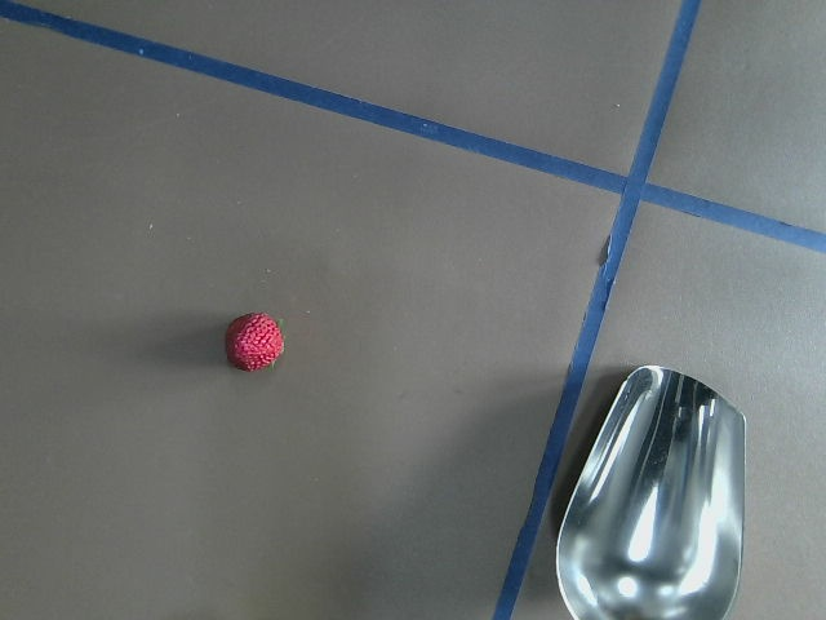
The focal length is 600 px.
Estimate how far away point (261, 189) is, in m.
0.33
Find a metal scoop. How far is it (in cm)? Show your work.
Location: (652, 499)
Endpoints: (573, 491), (744, 496)
Apparent size = sqrt((744 - 573)^2 + (496 - 491)^2) = 171 px
Actual size ≈ 9.4 cm
Depth = focal length * actual size / apparent size = 600 * 9.4 / 171 = 33.0 cm
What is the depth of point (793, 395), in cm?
33.8
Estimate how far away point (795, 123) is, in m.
0.33
